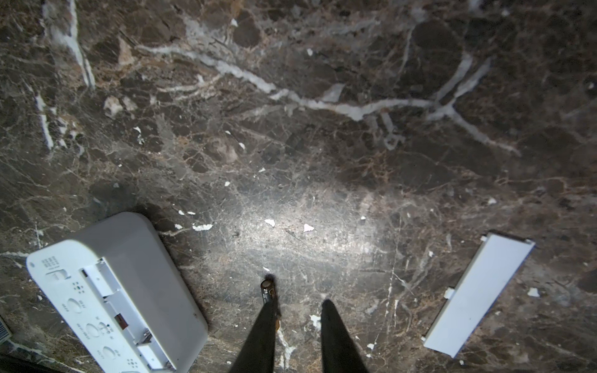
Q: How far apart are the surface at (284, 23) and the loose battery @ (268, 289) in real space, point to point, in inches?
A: 6.6 inches
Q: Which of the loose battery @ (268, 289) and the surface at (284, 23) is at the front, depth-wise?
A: the surface at (284, 23)
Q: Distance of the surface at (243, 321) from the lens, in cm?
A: 19.2 centimetres
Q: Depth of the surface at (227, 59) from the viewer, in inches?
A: 5.0 inches
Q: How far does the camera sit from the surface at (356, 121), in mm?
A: 123 millimetres
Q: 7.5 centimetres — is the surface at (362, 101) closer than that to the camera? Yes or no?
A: no
